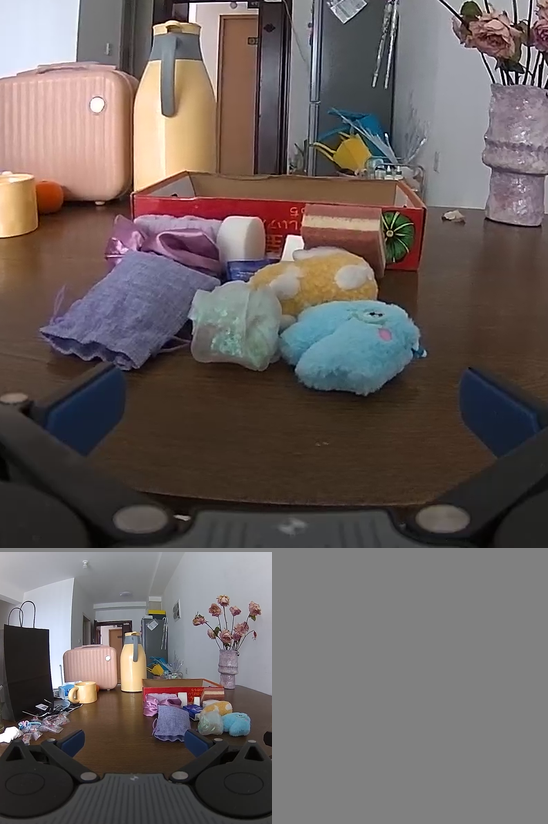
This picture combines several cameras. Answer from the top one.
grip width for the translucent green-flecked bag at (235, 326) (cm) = 6.1
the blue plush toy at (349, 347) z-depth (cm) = 31.4
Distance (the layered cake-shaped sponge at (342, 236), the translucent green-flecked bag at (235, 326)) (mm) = 167
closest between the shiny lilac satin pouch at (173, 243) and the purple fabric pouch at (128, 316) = purple fabric pouch
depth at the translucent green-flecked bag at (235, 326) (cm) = 33.0
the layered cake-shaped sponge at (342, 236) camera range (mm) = 463
